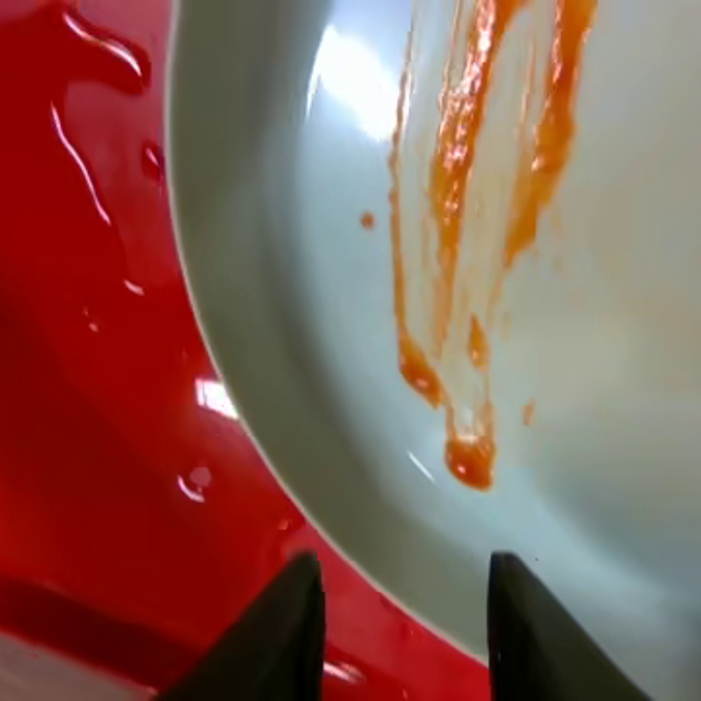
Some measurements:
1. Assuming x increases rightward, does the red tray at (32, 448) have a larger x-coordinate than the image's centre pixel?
no
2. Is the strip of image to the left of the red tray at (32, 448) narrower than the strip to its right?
yes
